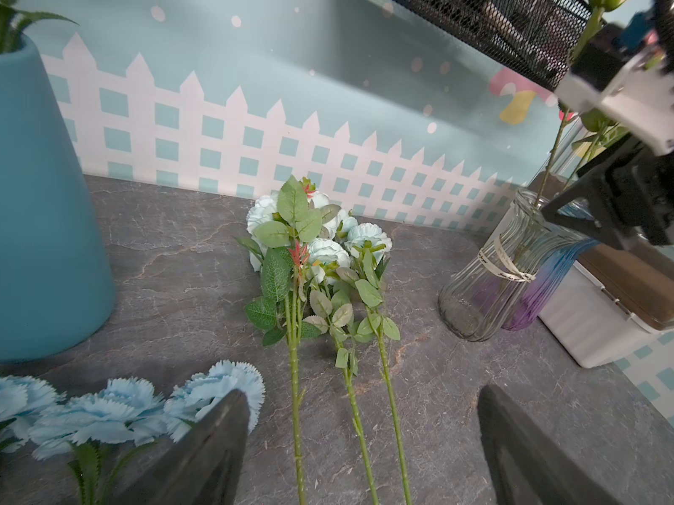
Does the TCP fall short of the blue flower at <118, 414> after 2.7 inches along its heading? no
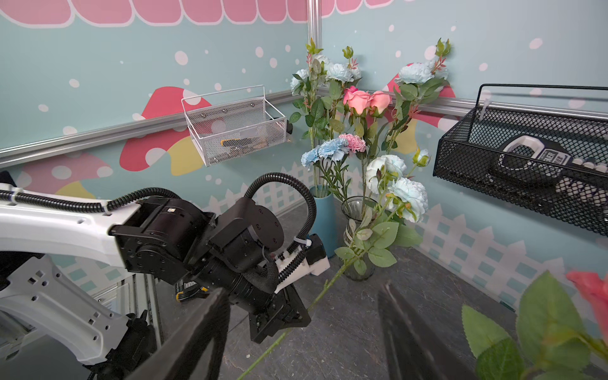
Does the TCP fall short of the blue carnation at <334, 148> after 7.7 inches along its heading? yes
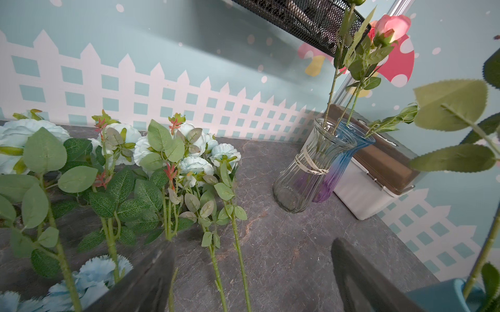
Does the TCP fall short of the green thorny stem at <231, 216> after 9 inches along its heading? no
